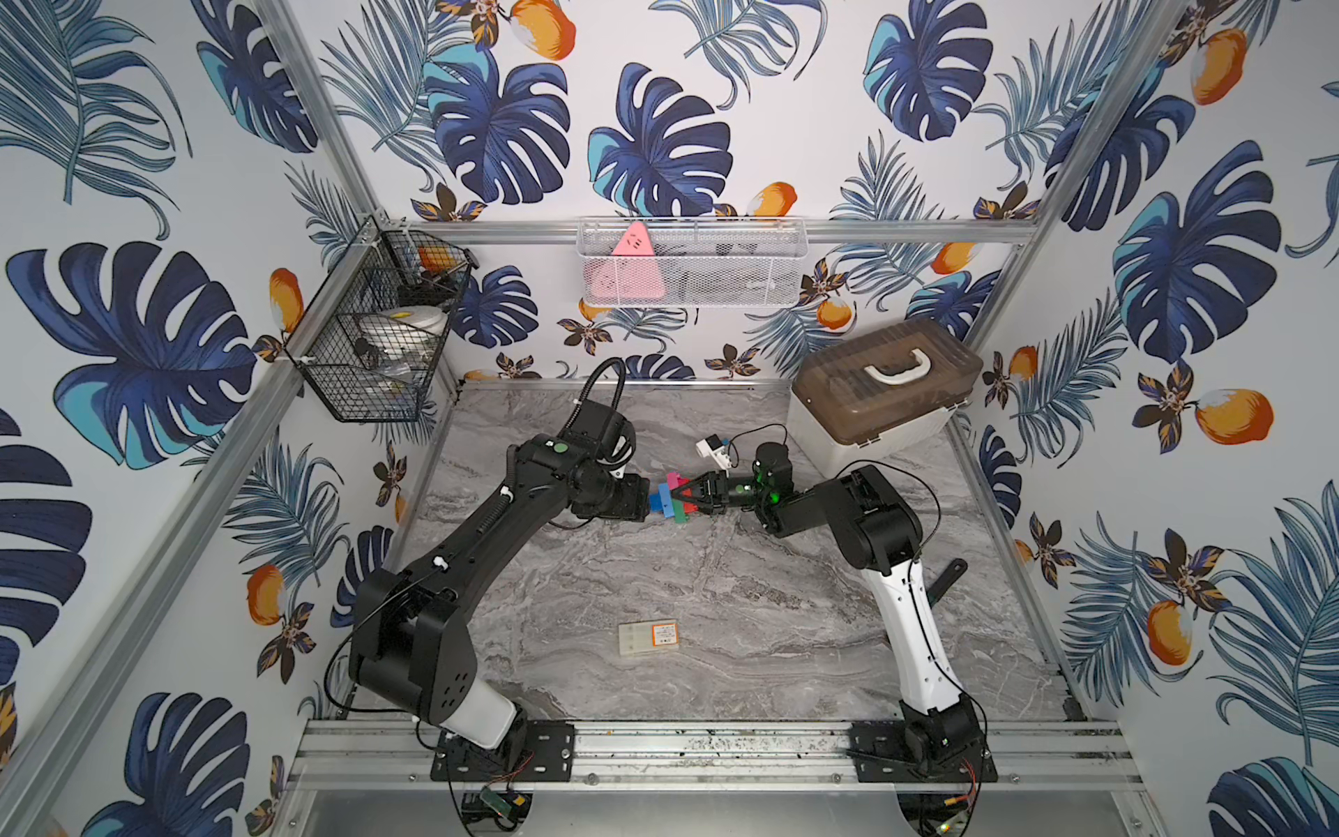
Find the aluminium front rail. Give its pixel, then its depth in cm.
(332, 754), 77.8 cm
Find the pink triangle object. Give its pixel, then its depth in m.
(633, 270), 0.919 m
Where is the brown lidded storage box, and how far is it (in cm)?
(913, 371), 96.6 cm
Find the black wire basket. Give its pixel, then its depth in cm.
(369, 340), 84.3 cm
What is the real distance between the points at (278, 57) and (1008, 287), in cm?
126.9
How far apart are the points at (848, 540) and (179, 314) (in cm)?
82.4
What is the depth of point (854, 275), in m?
1.054
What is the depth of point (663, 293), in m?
0.921
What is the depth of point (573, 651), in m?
0.860
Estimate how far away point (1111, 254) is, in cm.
80.4
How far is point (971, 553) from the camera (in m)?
0.969
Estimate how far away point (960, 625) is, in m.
0.887
